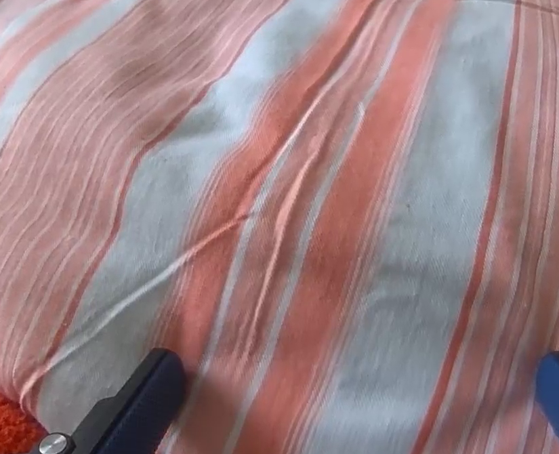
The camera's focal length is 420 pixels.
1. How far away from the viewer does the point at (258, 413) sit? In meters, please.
0.095
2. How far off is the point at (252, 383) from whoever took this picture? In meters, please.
0.098
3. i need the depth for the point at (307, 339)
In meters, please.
0.101
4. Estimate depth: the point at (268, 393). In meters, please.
0.097
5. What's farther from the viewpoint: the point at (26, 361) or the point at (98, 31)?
point at (98, 31)
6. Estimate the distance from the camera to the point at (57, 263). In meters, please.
0.122
